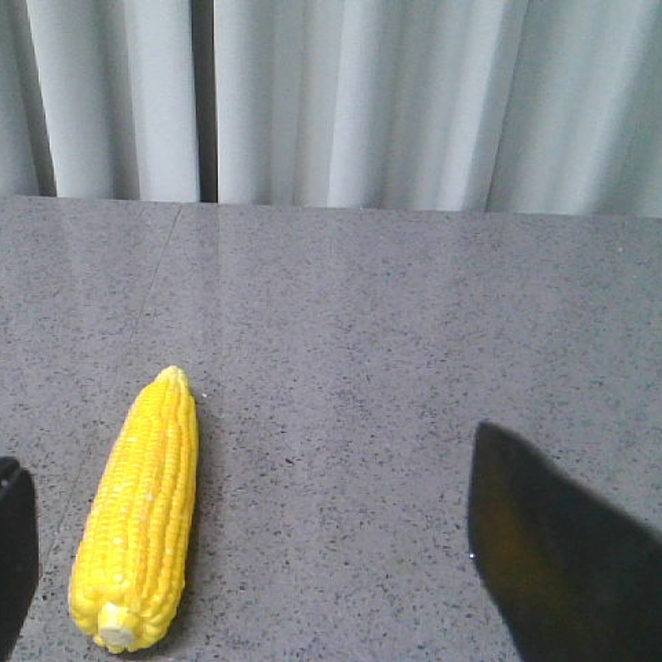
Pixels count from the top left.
**Question:** Are the fingertips left or right of the corn from this viewpoint?
**Answer:** right

**Question:** Would the gripper fingertips undershoot the corn given a forward move of 20 centimetres? Reply YES or NO.
**Answer:** NO

